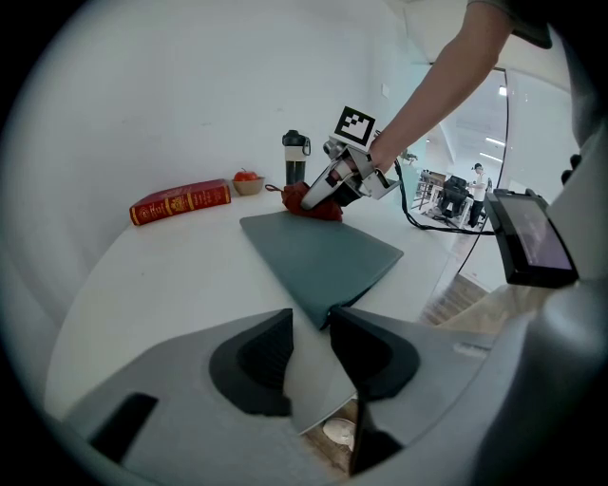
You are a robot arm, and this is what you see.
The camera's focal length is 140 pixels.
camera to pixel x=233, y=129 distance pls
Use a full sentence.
The z-distance from the camera to pixel x=233, y=129 is 39.0 cm.

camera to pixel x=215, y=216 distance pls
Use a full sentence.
The z-distance from the camera to pixel x=215, y=216 is 28.9 cm.

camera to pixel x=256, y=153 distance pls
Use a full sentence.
The z-distance from the camera to pixel x=256, y=153 is 47.4 cm.

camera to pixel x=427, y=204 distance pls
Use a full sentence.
The z-distance from the camera to pixel x=427, y=204 is 278.3 cm.

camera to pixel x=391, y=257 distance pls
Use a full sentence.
The z-distance from the camera to pixel x=391, y=257 is 17.2 cm.

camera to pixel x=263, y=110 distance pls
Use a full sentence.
The z-distance from the camera to pixel x=263, y=110 is 40.4 cm.

